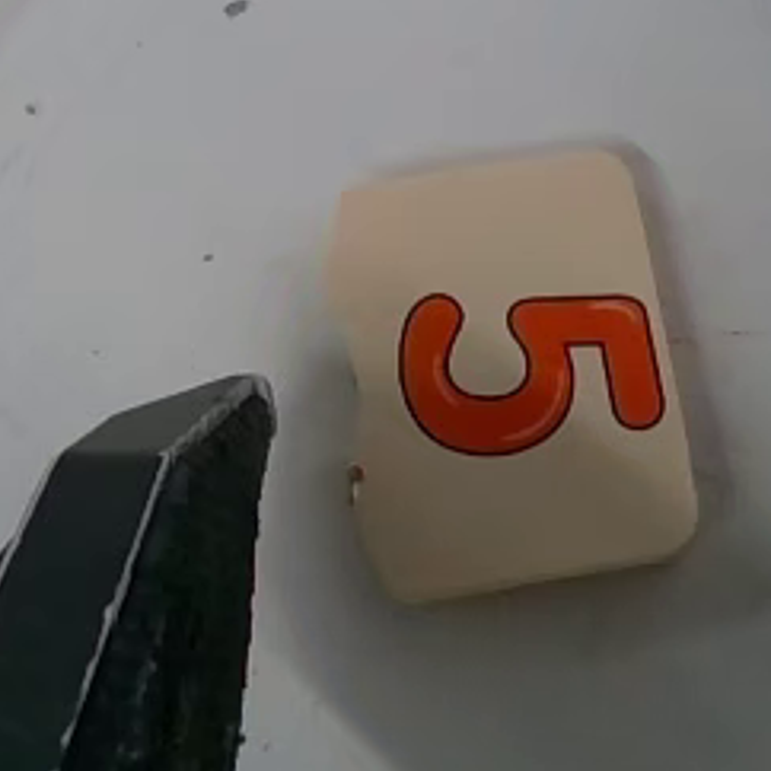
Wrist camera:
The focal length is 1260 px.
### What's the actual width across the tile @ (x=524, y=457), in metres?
0.027 metres.

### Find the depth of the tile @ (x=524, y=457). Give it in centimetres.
10.7 centimetres.

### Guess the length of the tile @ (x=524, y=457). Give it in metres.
0.037 metres.

